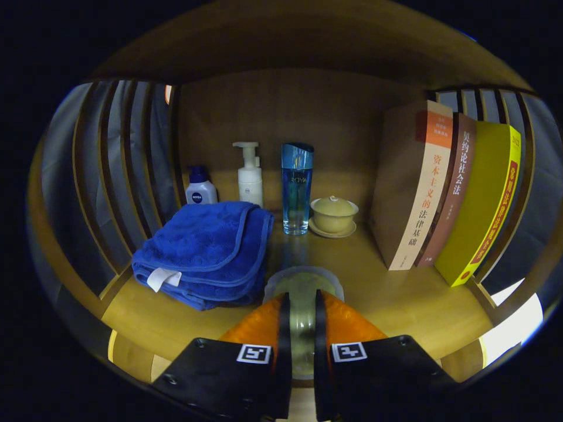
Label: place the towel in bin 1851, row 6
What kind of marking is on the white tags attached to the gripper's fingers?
Black and white square marker patterns

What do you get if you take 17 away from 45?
Taking 17 away from 45 leaves 28.

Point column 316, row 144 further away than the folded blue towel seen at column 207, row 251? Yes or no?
Yes.

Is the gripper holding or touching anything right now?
It seems to have a pale, rounded cup-like object between its fingers.

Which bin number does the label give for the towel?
The label says the towel goes in bin 1851.

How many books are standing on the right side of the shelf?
There are three books standing there.

